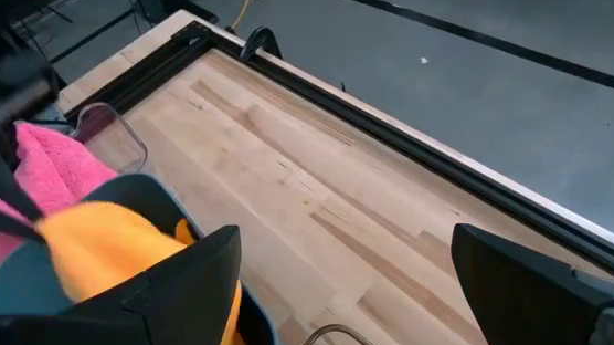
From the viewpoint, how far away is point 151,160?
0.560 metres

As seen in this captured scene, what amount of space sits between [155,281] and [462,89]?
1814 mm

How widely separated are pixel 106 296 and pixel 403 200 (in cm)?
39.6

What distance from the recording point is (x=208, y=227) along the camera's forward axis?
0.468 m

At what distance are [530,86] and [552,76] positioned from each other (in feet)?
0.386

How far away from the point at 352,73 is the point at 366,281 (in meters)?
1.636

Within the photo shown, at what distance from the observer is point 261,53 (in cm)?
63.3

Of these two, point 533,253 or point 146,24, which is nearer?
point 533,253

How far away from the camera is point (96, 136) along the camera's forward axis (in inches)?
24.49

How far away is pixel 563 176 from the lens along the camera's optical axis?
131.0cm

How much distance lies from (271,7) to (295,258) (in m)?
2.347

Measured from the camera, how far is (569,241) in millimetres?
356

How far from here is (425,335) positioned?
1.126 feet

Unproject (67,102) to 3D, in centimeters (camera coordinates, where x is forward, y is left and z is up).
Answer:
(69.6, 45.8, 13.4)

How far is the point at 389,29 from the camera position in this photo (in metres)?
2.034

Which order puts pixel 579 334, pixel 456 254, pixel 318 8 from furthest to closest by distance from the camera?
pixel 318 8, pixel 456 254, pixel 579 334

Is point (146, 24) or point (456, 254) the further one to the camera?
point (146, 24)

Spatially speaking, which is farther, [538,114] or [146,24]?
[146,24]

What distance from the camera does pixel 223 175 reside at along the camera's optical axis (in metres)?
0.513

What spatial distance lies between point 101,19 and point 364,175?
10.157ft

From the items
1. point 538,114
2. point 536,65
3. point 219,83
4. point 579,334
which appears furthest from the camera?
point 536,65

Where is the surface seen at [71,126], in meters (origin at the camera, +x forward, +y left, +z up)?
(0.623, 0.405, 0.078)

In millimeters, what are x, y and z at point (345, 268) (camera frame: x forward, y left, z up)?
(399, -43, -107)
